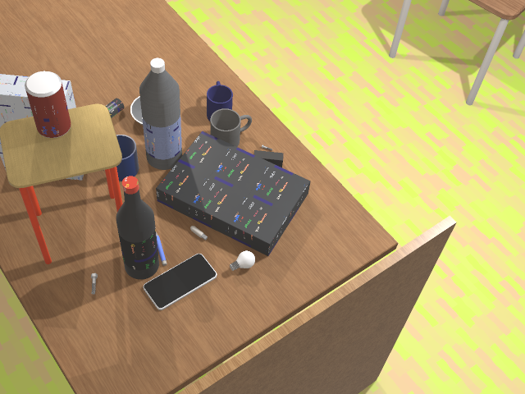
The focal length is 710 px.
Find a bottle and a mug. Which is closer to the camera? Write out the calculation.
Bottle: pixel (161, 116), depth ≈ 158.4 cm
Mug: pixel (227, 123), depth ≈ 180.3 cm
Comparison: 158.4 < 180.3
Answer: bottle
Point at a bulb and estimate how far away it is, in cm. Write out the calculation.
Pixel: (244, 261)
Edge pixels: (236, 268), (252, 253)
Apparent size = √((252 - 236)² + (268 - 253)²) = 22 px
Real size ≈ 4.9 cm
Distance from the camera = focal length × real size / apparent size = 710 × 4.9 / 22 = 158.1 cm
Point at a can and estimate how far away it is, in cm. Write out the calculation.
Pixel: (47, 104)
Edge pixels: (40, 71), (56, 137)
Apparent size = √((56 - 40)² + (137 - 71)²) = 68 px
Real size ≈ 13.3 cm
Distance from the camera = focal length × real size / apparent size = 710 × 13.3 / 68 = 138.9 cm
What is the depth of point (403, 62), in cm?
296.1
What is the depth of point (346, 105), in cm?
279.6
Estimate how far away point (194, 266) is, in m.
1.574
